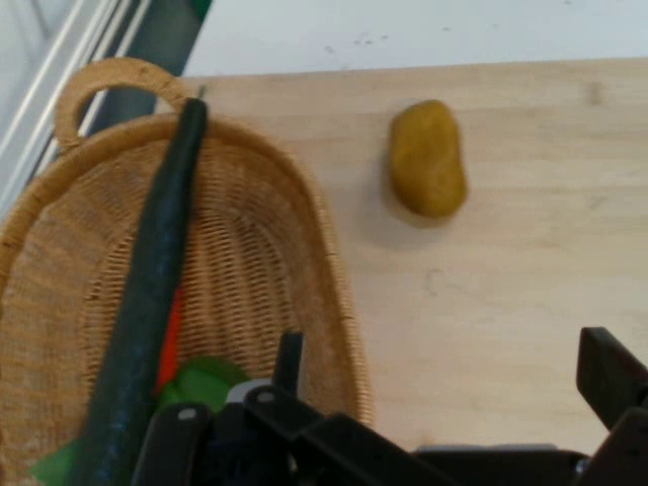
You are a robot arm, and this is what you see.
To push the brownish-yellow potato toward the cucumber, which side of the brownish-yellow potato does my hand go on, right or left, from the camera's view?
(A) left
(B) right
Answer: (B)
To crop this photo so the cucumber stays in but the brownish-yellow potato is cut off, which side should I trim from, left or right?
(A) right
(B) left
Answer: (A)
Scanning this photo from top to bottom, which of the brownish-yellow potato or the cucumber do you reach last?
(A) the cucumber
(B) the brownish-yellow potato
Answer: (A)
